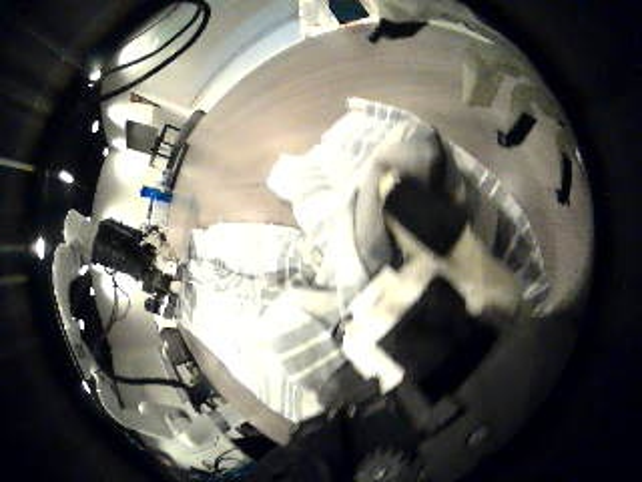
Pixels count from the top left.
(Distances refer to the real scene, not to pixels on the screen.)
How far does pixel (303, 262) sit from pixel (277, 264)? Approximately 3.6 centimeters.
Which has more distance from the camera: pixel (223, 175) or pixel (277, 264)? Pixel (223, 175), I'd say.
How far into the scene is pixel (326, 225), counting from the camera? Estimated at 11.7 centimeters.
